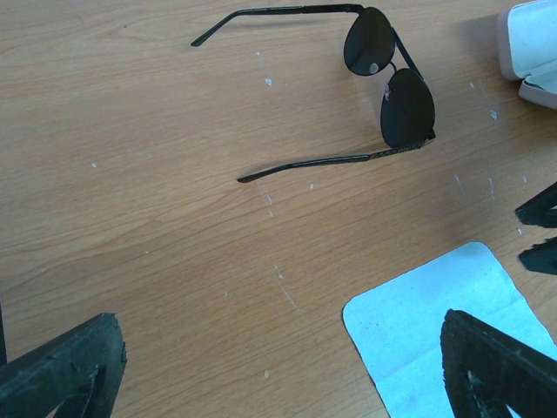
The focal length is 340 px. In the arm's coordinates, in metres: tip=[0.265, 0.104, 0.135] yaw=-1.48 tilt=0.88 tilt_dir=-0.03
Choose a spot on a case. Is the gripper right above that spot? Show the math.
Case: at (526, 28)
Going straight down, the gripper lands at: (251, 353)
Gap right in the image ≈ 0.261 m
Gap up in the image ≈ 0.294 m
Image right, in the arm's axes = (cos(yaw), sin(yaw)) = (cos(-1.48), sin(-1.48)) = (0.091, -0.996)
Image up, in the arm's axes = (-sin(yaw), cos(yaw)) = (0.996, 0.091)
Move = gap right × image right + gap up × image up = 0.261 × (0.091, -0.996) + 0.294 × (0.996, 0.091) = (0.317, -0.233) m
Target = tip + move = (0.265, 0.104) + (0.317, -0.233) = (0.582, -0.129) m
Distance to move = √(0.317² + (-0.233)²) = 0.393 m
Lined up (within 0.02 m)? 0.393 ≥ 0.02, so no
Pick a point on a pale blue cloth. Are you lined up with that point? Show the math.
Pale blue cloth: at (393, 322)
Going straight down, the gripper lands at: (251, 353)
Gap right in the image ≈ 0.096 m
Gap up in the image ≈ 0.019 m
Image right, in the arm's axes = (cos(yaw), sin(yaw)) = (cos(-1.48), sin(-1.48)) = (0.091, -0.996)
Image up, in the arm's axes = (-sin(yaw), cos(yaw)) = (0.996, 0.091)
Move = gap right × image right + gap up × image up = 0.096 × (0.091, -0.996) + 0.019 × (0.996, 0.091) = (0.028, -0.094) m
Target = tip + move = (0.265, 0.104) + (0.028, -0.094) = (0.293, 0.010) m
Distance to move = √(0.028² + (-0.094)²) = 0.098 m
Lined up (within 0.02 m)? 0.098 ≥ 0.02, so no
